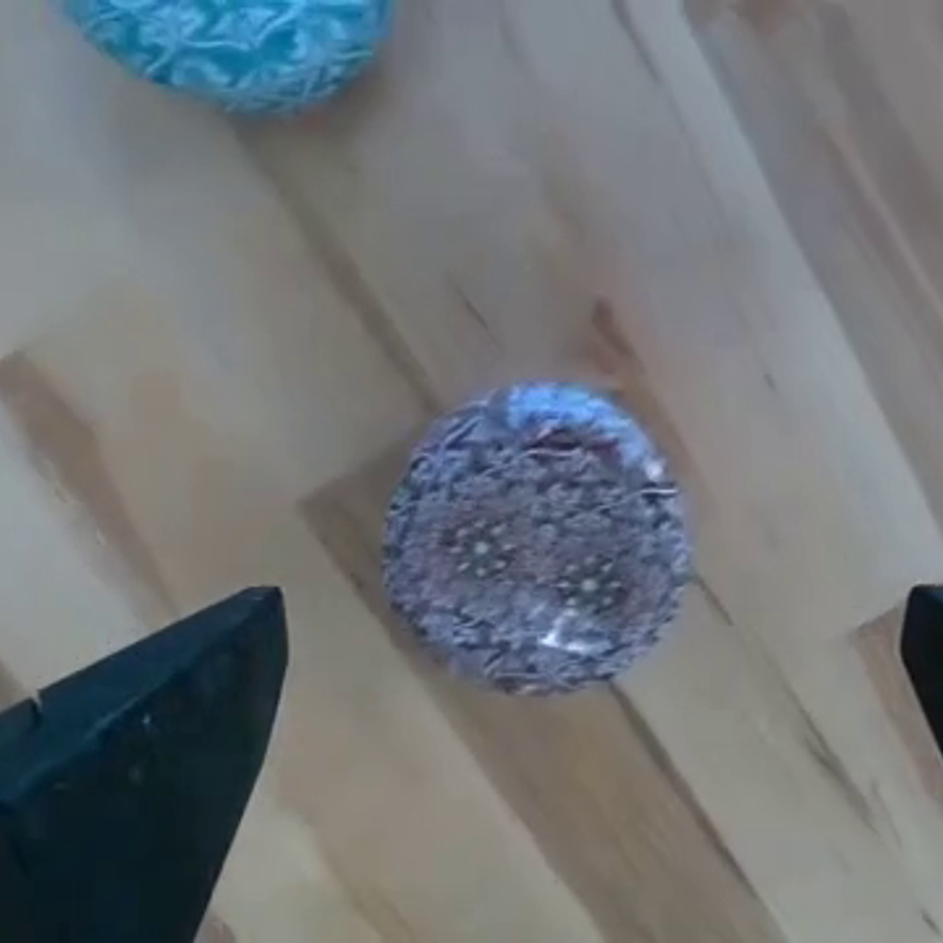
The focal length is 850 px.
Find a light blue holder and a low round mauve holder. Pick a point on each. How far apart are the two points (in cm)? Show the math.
Light blue holder: pixel (237, 48), depth: about 14.1 cm
Low round mauve holder: pixel (538, 535), depth: about 16.4 cm
Offset across the image: about 9.7 cm
Depth offset = 16.4 - 14.1 = 2.3 cm
Total distance = sqrt(offset across the image^2 + depth offset^2) = sqrt(9.7^2 + 2.3^2) = 10.0 cm
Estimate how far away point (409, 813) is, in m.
0.23
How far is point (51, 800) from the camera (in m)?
0.06
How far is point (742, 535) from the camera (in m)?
0.20
